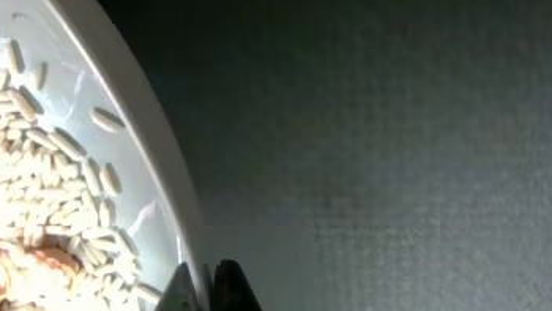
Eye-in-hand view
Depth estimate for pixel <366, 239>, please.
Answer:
19.2 centimetres.
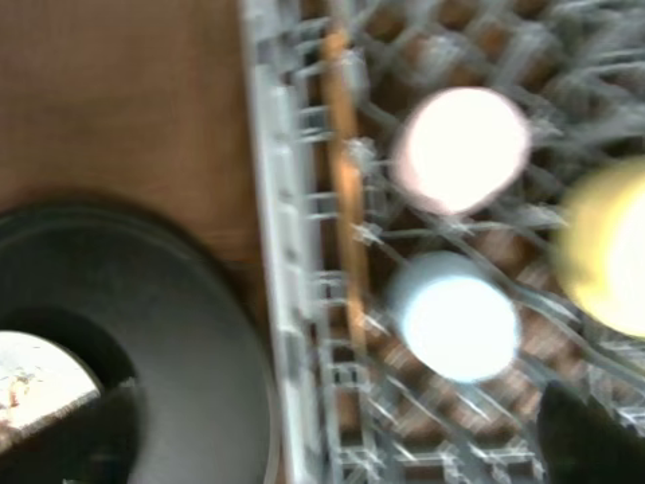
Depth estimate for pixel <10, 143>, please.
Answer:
40.0 centimetres.
